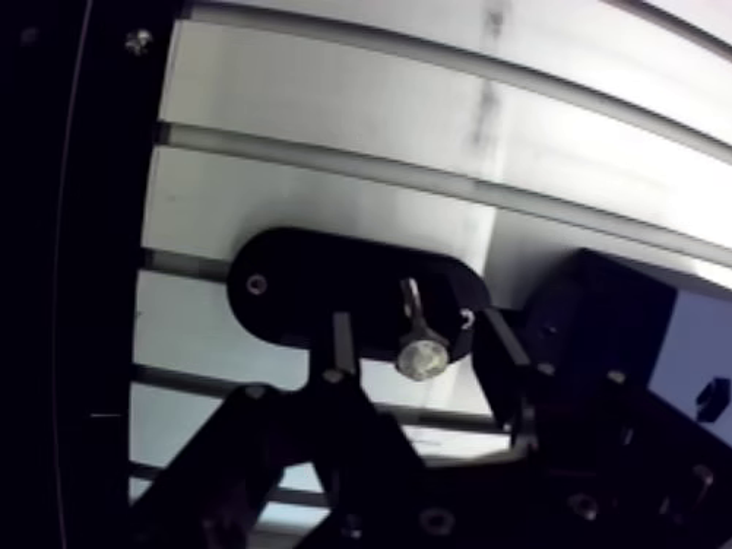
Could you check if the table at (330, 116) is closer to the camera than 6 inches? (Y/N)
N.
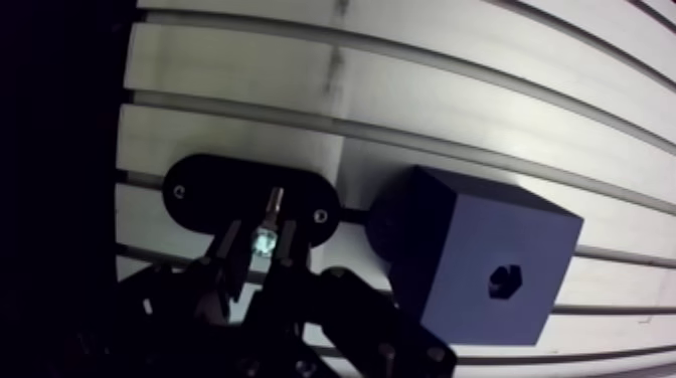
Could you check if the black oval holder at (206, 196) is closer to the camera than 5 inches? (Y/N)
N.
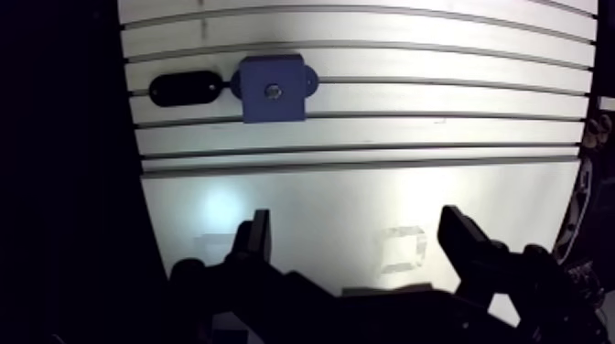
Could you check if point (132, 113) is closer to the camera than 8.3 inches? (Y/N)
N.
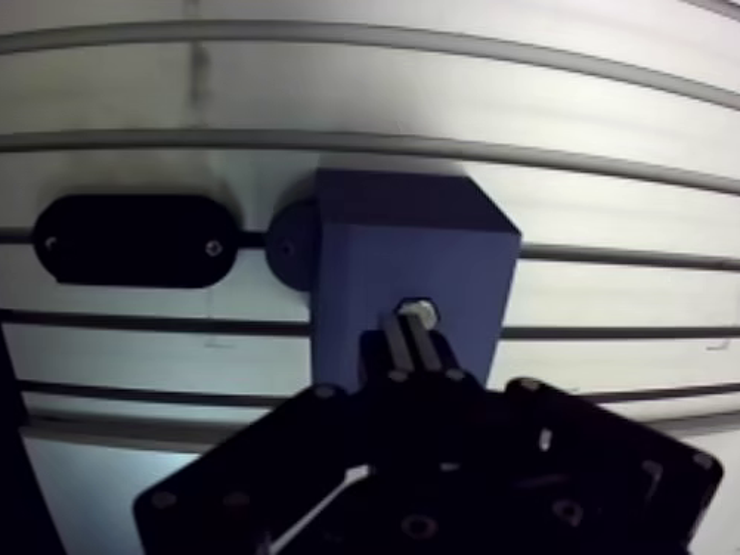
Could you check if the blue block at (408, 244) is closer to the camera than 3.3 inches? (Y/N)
N.
